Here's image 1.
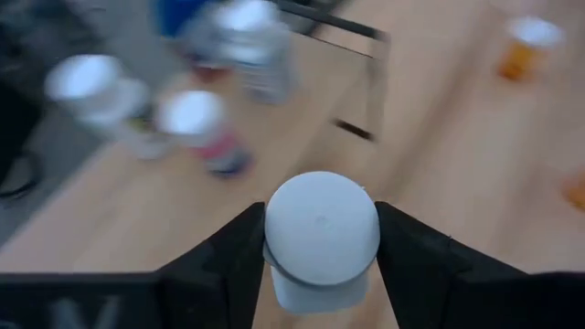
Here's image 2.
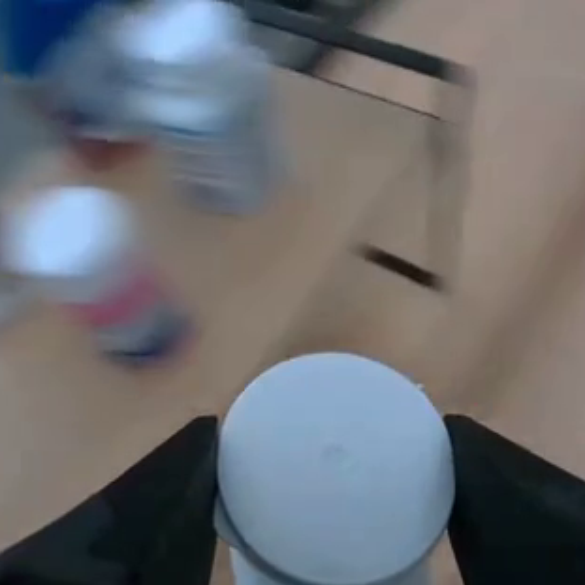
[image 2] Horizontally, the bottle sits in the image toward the left.
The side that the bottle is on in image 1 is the left.
